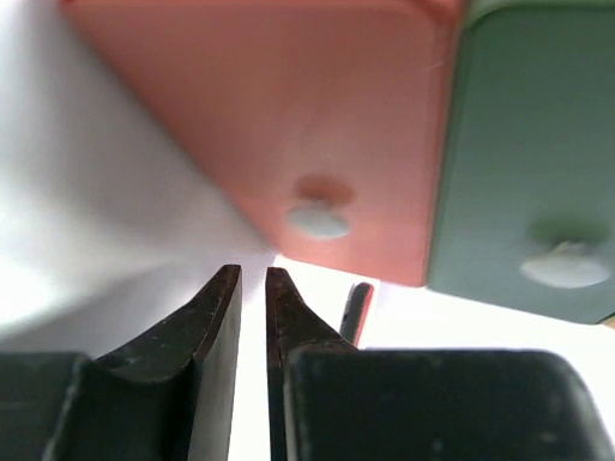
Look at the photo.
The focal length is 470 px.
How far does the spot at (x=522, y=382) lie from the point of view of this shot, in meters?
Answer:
0.034 meters
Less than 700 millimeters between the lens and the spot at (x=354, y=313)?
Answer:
Yes
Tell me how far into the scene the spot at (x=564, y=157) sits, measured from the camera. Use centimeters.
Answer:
9.6 centimeters
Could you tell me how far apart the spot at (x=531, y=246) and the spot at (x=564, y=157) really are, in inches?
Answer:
1.9 inches
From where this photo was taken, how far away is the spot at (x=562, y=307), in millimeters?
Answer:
190 millimeters
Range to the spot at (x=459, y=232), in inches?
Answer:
5.6 inches
